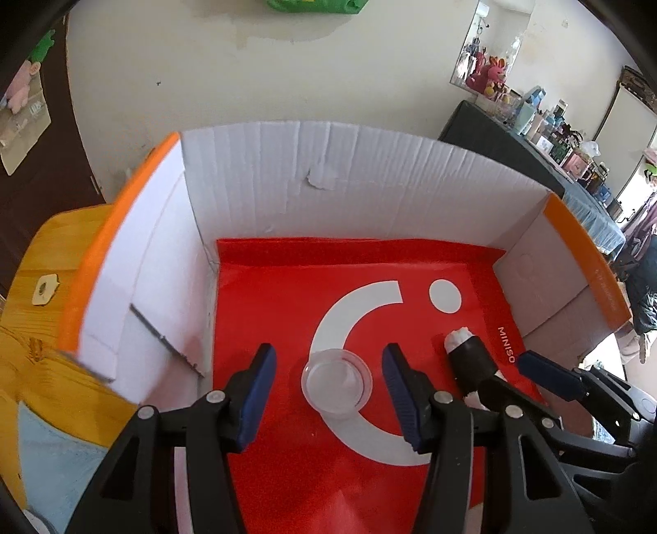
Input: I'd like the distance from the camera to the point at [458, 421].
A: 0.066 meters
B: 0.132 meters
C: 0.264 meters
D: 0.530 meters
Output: A
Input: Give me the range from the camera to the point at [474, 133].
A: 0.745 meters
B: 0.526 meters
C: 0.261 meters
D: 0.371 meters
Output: A
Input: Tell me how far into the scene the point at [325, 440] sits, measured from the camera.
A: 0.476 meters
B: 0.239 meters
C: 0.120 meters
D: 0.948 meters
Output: C
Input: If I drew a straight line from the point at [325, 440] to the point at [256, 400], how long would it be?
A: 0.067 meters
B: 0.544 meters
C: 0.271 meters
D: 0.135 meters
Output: A
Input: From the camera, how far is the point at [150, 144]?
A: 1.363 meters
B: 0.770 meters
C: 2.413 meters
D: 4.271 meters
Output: B
